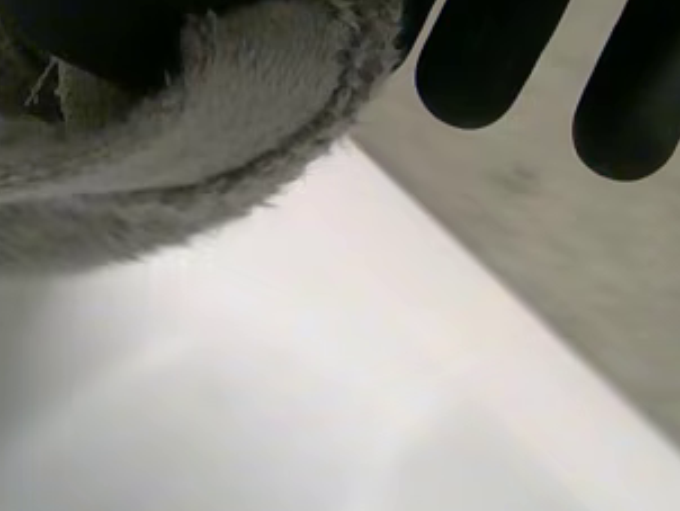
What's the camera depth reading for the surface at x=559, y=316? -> In this image, the depth of the surface at x=559, y=316 is roughly 0.699 meters.
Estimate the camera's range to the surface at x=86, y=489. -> The camera's distance to the surface at x=86, y=489 comes out to 0.324 meters.
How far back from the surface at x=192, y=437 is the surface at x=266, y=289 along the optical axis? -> From the camera, the surface at x=266, y=289 is more distant than the surface at x=192, y=437 by 0.110 meters.
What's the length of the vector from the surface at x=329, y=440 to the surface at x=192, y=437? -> As the crow flies, the surface at x=329, y=440 to the surface at x=192, y=437 is 0.076 meters.
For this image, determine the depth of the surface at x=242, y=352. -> In camera coordinates, the surface at x=242, y=352 has a depth of 0.429 meters.
